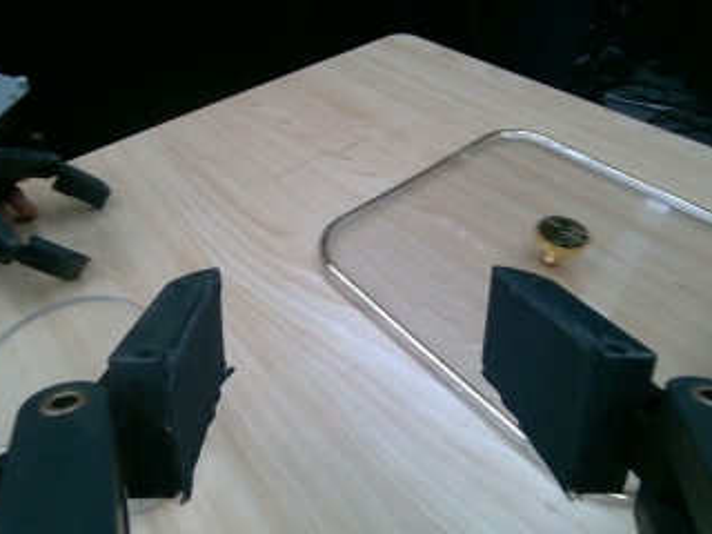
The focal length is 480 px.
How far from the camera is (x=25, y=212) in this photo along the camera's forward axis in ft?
1.171

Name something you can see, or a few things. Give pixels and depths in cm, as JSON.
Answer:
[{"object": "knob", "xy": [564, 234], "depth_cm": 32.4}]

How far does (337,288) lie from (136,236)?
0.163 metres

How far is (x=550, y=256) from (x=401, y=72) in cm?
30.6

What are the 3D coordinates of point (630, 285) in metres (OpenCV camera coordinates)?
(0.179, 0.012, 0.332)

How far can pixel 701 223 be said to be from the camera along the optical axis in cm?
37.6

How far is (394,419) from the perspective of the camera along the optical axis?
261mm

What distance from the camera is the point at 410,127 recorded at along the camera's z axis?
0.465m

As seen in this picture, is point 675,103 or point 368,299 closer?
point 368,299

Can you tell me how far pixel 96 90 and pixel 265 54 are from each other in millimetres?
485

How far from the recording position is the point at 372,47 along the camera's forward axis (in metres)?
0.593

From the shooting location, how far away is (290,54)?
1.403 m

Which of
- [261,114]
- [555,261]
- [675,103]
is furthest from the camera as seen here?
[675,103]

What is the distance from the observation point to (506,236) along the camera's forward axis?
362mm

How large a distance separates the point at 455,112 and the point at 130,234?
0.326 metres

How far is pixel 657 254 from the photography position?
1.159 ft

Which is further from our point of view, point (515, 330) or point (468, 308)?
point (468, 308)

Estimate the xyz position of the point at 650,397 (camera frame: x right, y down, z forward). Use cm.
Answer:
(4.2, 1.9, 7.3)
